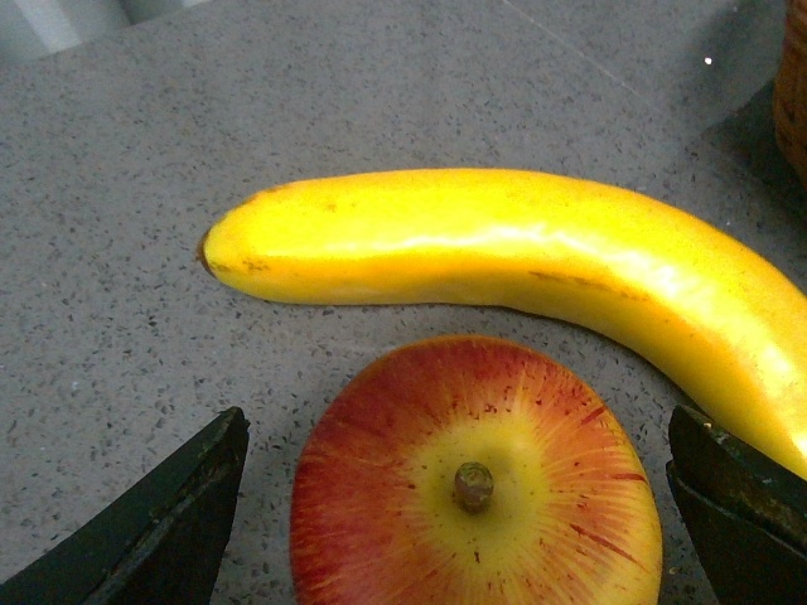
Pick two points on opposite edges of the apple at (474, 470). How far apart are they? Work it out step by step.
True size ≈ 5.9 cm
Opposite edges: (296, 470), (643, 470)
Size in pixels = 643 - 296 = 347 px
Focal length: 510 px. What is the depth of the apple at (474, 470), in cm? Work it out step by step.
Distance = focal length * true size / size in pixels = 510 * 5.9 / 347 = 8.7 cm
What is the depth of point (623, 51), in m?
0.24
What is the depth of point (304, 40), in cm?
25.4
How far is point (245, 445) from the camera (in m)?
0.10
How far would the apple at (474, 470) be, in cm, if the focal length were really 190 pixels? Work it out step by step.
Distance = focal length * true size / size in pixels = 190 * 5.9 / 347 = 3.2 cm
